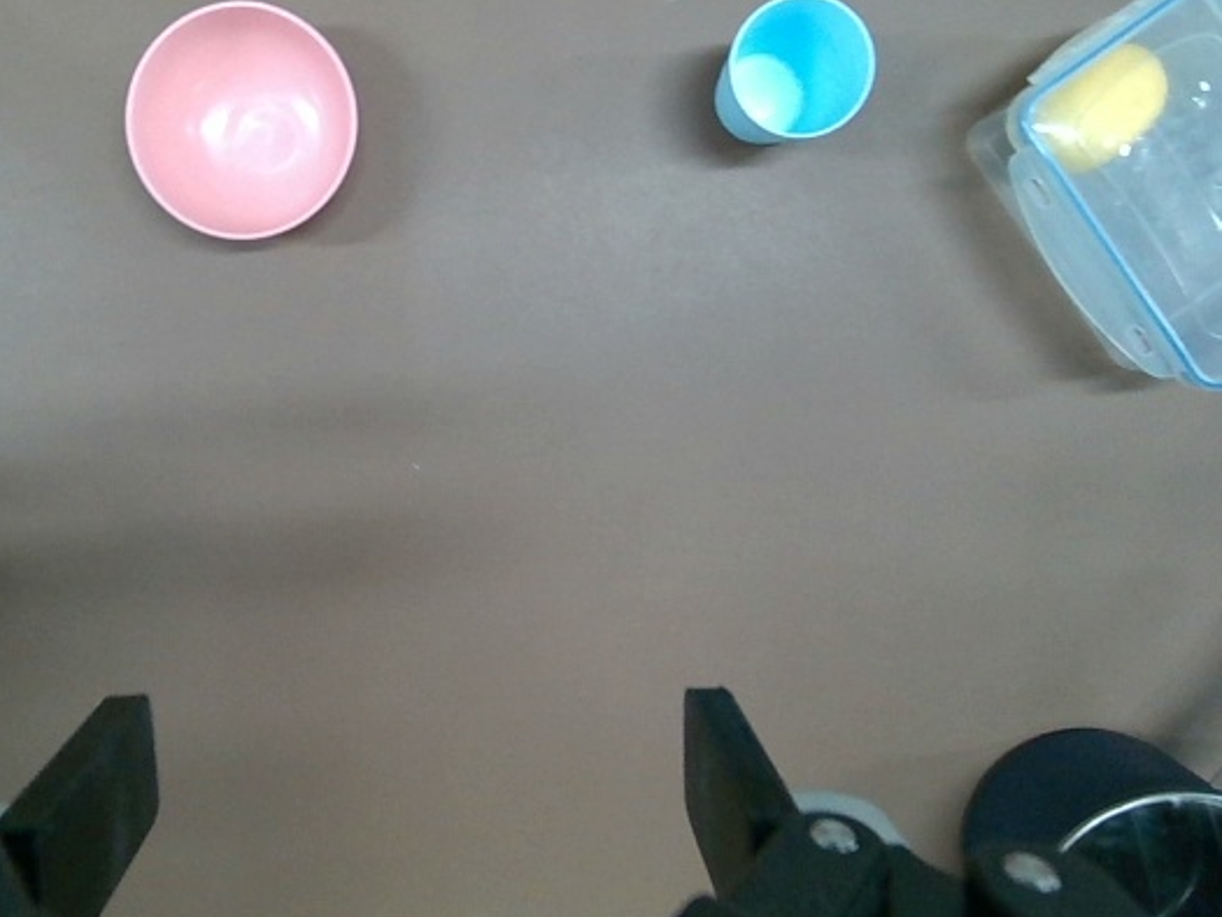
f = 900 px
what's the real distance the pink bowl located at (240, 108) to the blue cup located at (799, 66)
around 0.340 m
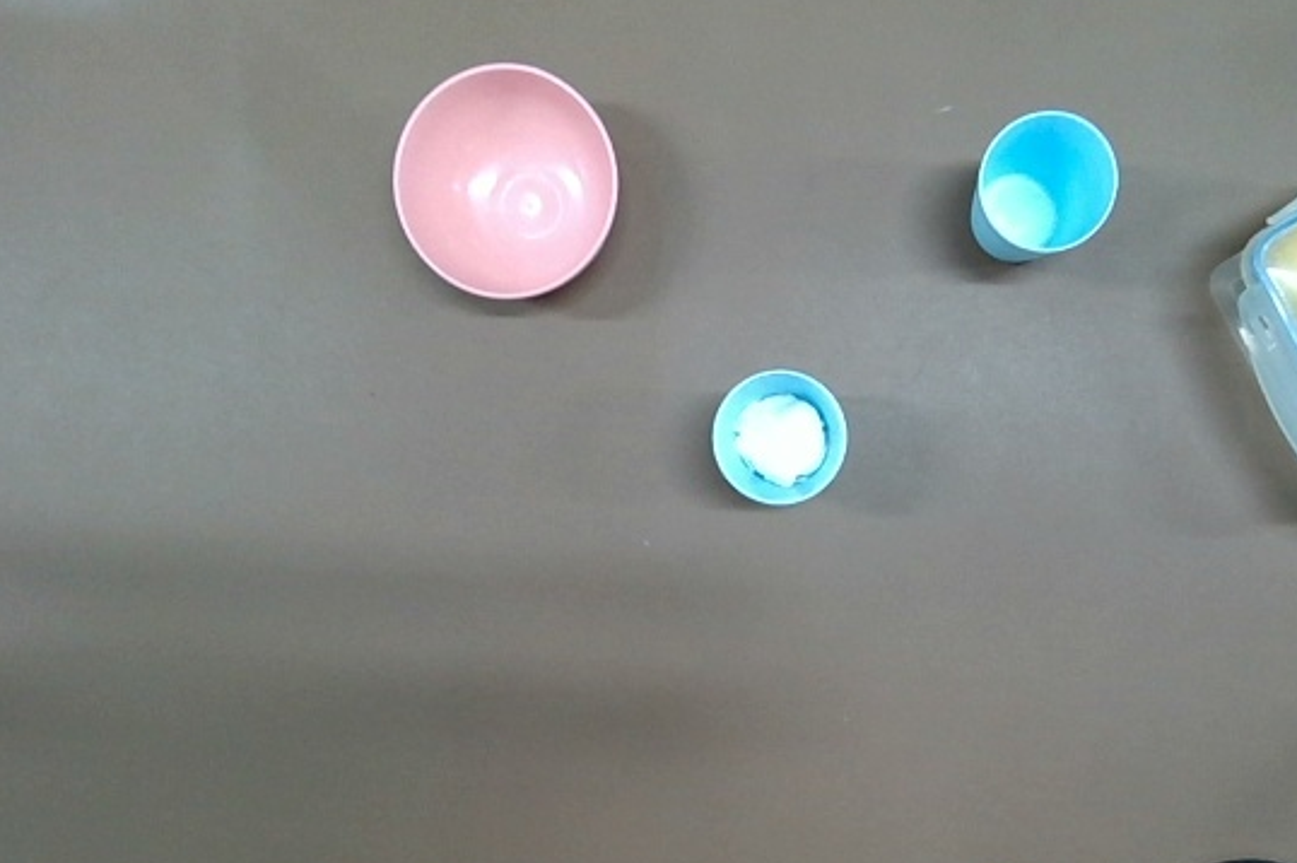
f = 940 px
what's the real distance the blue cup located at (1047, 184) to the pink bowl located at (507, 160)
around 0.336 m
